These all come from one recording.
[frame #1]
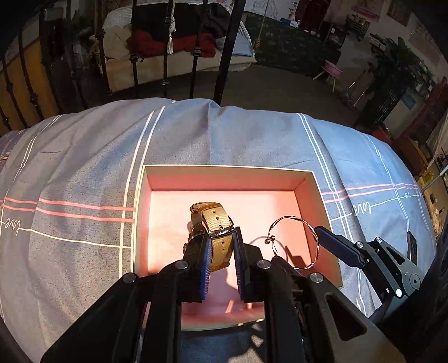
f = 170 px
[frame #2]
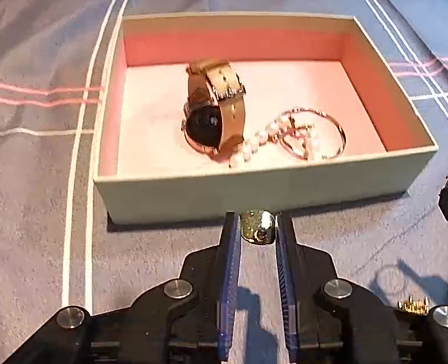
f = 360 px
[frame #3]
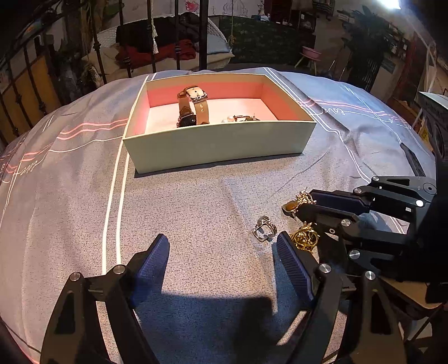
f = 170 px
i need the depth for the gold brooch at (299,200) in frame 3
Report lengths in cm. Close to 14.1 centimetres.
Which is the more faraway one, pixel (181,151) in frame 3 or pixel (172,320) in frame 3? Pixel (181,151) in frame 3 is further.
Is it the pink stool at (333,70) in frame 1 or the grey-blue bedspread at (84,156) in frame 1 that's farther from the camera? That's the pink stool.
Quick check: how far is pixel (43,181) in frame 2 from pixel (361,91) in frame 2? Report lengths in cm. Straight line: 25.1 centimetres.
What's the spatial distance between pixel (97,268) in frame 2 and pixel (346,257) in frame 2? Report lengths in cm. roughly 14.1 centimetres
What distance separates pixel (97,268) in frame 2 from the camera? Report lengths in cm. Maybe 18.5 centimetres.
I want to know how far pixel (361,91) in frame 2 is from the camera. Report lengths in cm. Roughly 27.0 centimetres.
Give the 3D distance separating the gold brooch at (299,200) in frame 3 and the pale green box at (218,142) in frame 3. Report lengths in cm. Best guess: 9.0 centimetres.
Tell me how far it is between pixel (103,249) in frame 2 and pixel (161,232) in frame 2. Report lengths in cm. About 3.5 centimetres.
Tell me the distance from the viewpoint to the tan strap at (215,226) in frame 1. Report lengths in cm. Roughly 11.1 centimetres from the viewpoint.
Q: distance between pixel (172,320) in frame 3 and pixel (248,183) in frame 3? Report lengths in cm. I'd say 13.3 centimetres.
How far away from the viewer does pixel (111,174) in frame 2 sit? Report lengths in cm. Roughly 20.2 centimetres.
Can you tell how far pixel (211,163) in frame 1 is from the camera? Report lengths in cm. Looks like 22.2 centimetres.
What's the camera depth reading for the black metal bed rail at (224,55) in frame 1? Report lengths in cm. Its depth is about 51.8 centimetres.
